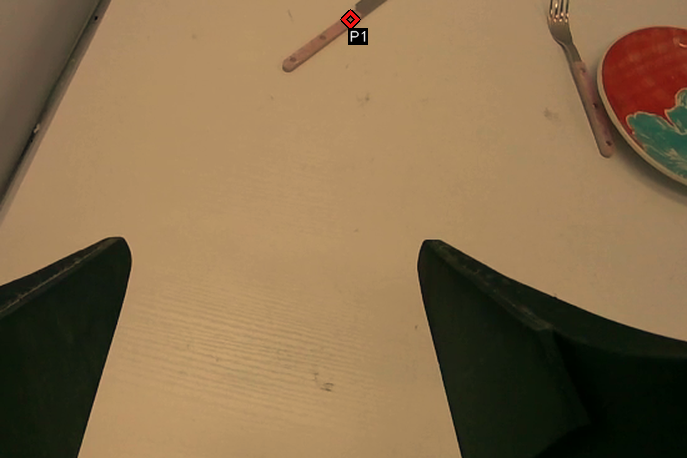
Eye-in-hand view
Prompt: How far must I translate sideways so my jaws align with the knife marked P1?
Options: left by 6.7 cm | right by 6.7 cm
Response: right by 6.7 cm

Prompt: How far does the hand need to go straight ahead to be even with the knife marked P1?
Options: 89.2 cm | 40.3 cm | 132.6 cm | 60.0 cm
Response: 40.3 cm

